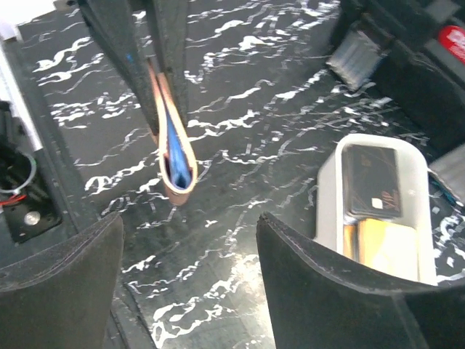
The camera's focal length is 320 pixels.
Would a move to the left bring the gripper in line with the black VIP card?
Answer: No.
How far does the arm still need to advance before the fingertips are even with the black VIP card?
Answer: 14.9 cm.
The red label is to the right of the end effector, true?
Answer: Yes.
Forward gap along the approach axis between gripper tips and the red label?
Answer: 27.1 cm.
